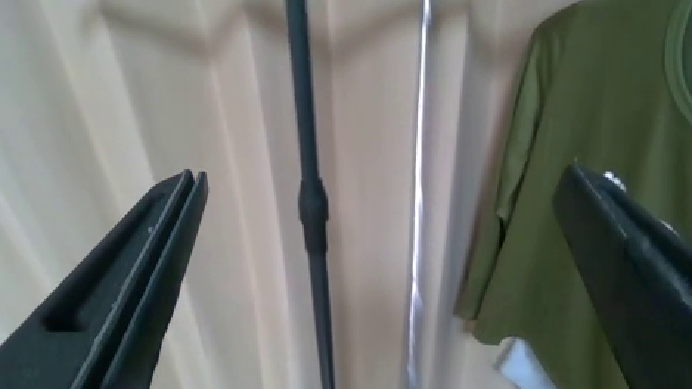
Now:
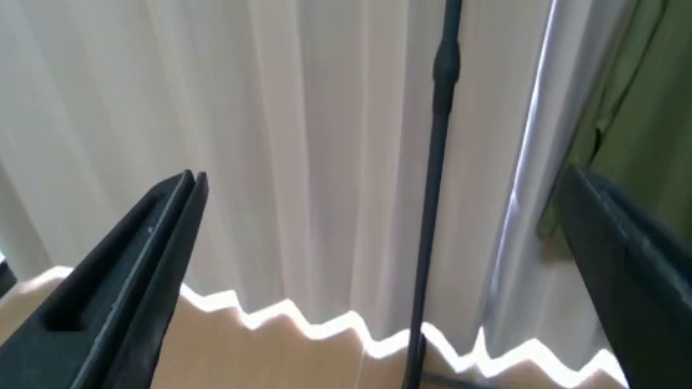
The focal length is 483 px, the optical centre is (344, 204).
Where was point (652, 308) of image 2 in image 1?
on the gripper
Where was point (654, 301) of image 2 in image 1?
on the gripper
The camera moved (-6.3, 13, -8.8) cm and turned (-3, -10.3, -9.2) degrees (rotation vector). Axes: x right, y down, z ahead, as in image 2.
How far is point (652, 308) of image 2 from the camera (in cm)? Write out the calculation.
In image 1: it moves with the camera, so can't triangulate
Depth ≈ 10.4 cm
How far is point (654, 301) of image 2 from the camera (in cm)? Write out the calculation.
In image 1: it moves with the camera, so can't triangulate
Depth ≈ 10.4 cm
